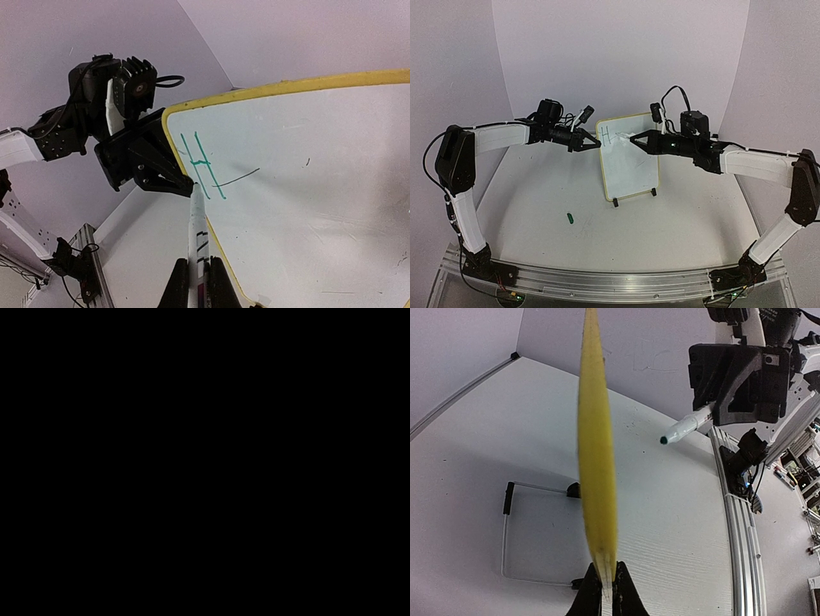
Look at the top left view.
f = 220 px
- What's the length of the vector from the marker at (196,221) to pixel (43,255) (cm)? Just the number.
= 52.9
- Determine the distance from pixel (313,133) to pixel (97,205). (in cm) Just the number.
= 74.1
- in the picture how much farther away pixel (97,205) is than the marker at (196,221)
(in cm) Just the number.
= 58.1
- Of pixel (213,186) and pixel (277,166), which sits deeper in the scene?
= pixel (213,186)
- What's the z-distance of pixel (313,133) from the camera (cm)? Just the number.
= 10.7
